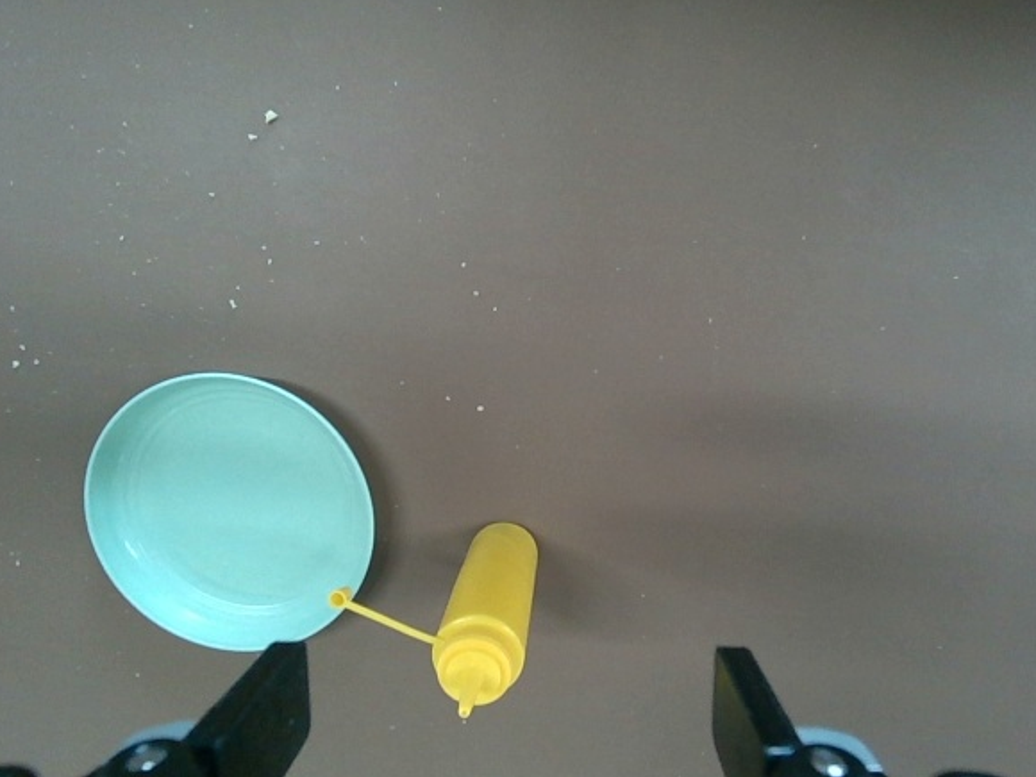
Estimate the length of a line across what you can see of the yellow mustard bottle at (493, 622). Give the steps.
True size: about 4.7 cm
Opposite edges: (447, 605), (527, 635)
Size in the image = sqrt((527 - 447)^2 + (635 - 605)^2) = 85 px
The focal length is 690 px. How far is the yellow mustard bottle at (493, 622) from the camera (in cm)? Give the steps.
Distance from the camera = focal length * true size / size in the image = 690 * 4.7 / 85 = 38.2 cm
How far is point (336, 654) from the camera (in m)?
0.513
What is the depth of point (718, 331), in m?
0.454
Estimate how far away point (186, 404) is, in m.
0.464
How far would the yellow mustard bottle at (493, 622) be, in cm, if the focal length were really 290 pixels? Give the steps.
Distance from the camera = focal length * true size / size in the image = 290 * 4.7 / 85 = 16.0 cm
